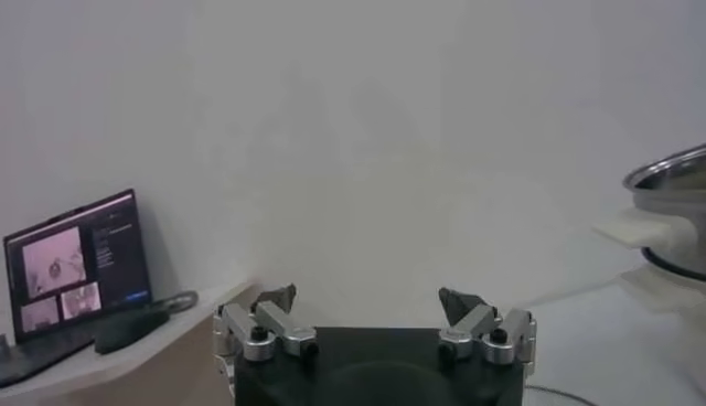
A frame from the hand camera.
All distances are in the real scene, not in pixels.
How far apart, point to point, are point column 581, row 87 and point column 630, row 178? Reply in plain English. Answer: Straight-line distance, point column 581, row 87 to point column 630, row 178: 278 millimeters.
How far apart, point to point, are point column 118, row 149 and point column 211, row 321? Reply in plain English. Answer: Straight-line distance, point column 118, row 149 to point column 211, row 321: 432 millimeters.
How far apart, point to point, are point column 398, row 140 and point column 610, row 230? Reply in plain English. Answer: Straight-line distance, point column 398, row 140 to point column 610, row 230: 394 millimeters.
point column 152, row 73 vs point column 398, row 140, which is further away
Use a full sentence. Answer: Of point column 152, row 73 and point column 398, row 140, the more remote from the camera is point column 152, row 73.
